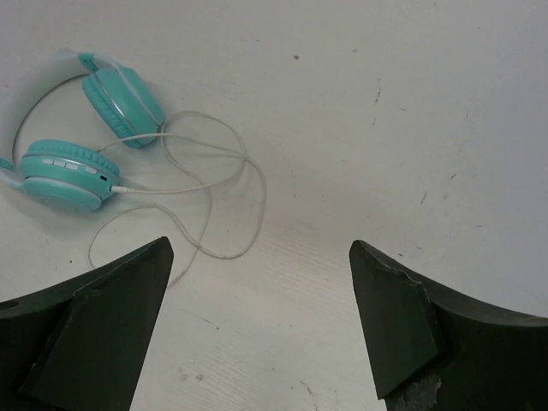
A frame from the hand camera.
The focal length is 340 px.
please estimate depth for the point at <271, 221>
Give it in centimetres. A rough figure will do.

36

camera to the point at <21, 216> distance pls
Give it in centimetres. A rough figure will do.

37

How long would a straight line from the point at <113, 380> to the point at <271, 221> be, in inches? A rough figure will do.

11

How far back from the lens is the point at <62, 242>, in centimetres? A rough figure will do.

36

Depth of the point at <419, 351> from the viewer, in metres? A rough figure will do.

0.08

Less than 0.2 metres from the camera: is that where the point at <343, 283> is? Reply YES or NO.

NO

